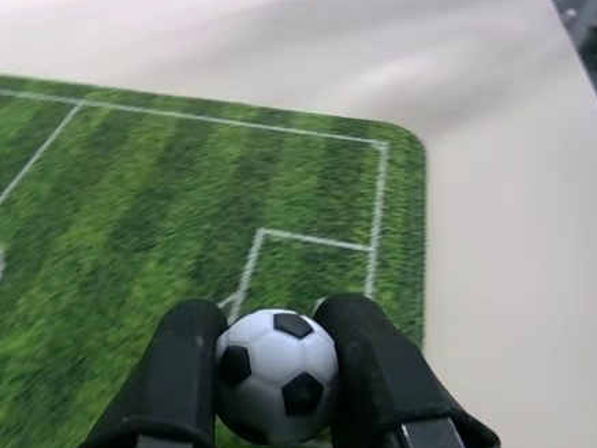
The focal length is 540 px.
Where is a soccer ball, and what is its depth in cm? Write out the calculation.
Position in the image: (276, 354)
Endpoints: (276, 309), (279, 443)
Size in pixels = √((279 - 276)² + (443 - 309)²) = 134 px
Physical size ≈ 2.1 cm
Depth = focal length × physical size / size in pixels = 540 × 2.1 / 134 = 8.5 cm
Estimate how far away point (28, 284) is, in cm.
14.1
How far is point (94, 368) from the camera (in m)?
0.12
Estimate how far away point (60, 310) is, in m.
0.13
